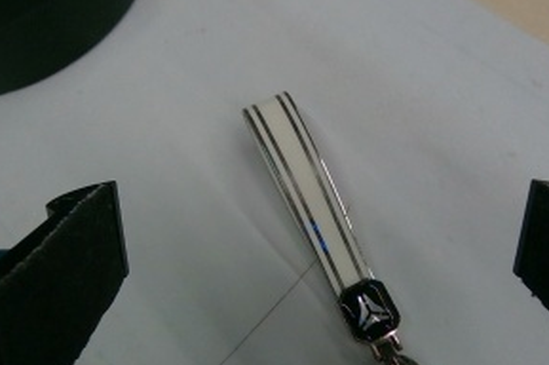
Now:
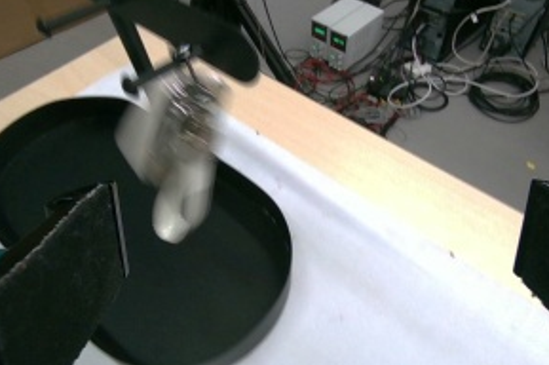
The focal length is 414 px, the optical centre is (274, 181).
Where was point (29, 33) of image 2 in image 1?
out of view
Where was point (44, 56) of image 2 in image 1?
out of view
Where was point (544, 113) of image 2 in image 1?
out of view
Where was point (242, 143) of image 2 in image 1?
out of view
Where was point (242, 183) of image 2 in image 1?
out of view
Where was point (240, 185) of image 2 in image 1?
out of view
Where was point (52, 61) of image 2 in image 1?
out of view
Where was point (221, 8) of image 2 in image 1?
out of view
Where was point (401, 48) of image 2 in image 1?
out of view
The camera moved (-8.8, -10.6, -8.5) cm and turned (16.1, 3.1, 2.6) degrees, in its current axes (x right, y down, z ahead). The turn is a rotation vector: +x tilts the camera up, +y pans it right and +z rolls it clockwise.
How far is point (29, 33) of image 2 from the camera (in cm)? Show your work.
Match in image 1: out of view, so can't triangulate
Depth by eye ≈ 155.6 cm
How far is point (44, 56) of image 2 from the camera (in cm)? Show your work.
Match in image 1: out of view, so can't triangulate
Depth by eye ≈ 153.6 cm
